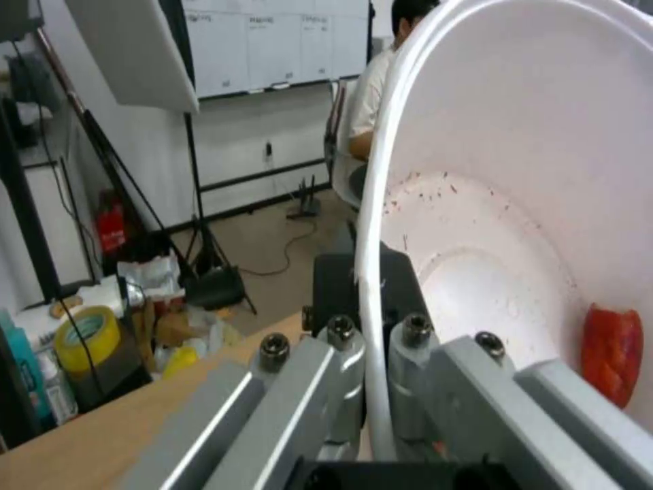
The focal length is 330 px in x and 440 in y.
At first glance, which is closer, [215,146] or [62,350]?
[62,350]

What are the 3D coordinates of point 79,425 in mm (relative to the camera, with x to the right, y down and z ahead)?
(-387, 210, 507)

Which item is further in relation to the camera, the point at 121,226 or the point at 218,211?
the point at 218,211

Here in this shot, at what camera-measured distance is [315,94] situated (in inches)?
121.39

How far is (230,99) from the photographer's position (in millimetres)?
2659

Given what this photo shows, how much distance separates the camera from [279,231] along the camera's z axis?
2854 millimetres

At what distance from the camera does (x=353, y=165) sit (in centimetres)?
196.6

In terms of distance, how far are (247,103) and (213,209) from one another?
74.5 centimetres

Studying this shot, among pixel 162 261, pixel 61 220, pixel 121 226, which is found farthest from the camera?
pixel 121 226

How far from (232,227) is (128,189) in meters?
0.82

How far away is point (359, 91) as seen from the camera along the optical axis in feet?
6.04

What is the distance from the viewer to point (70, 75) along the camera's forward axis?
2100mm

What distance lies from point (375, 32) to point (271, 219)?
1690 millimetres

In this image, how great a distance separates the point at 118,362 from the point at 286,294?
1437 millimetres

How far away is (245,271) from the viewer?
241.1 cm

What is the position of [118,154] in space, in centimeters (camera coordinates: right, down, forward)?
(-152.9, -51.0, 239.7)

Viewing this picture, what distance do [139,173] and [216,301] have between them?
1.20m

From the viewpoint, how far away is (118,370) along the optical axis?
2.591 feet

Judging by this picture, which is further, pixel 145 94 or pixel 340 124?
pixel 340 124

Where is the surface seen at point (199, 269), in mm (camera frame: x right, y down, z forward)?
(-859, 117, 2224)

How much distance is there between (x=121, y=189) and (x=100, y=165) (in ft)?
0.74

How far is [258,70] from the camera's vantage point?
255.2 centimetres

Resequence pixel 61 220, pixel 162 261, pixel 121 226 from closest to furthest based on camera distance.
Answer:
pixel 61 220, pixel 162 261, pixel 121 226
